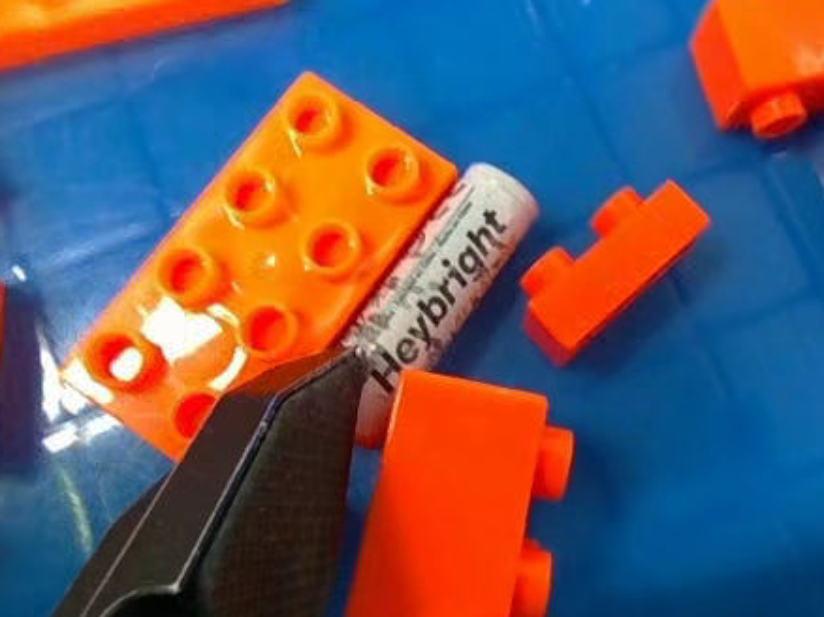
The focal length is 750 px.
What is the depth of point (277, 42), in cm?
12.7
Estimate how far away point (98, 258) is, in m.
0.115
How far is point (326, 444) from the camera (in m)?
0.082
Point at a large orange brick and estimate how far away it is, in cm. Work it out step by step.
Pixel: (262, 268)
Edge pixels: (133, 432), (387, 121)
Span in pixels = sqrt((387 - 133)^2 + (432 - 121)^2) = 402 px
True span: about 5.7 cm
Distance from the camera = focal length * true span / span in pixels = 750 * 5.7 / 402 = 10.6 cm
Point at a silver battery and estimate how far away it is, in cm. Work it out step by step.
Pixel: (441, 279)
Edge pixels: (393, 271), (463, 323)
Span in pixels = sqrt((463 - 393)^2 + (323 - 271)^2) = 87 px
True span: about 1.3 cm
Distance from the camera = focal length * true span / span in pixels = 750 * 1.3 / 87 = 11.2 cm
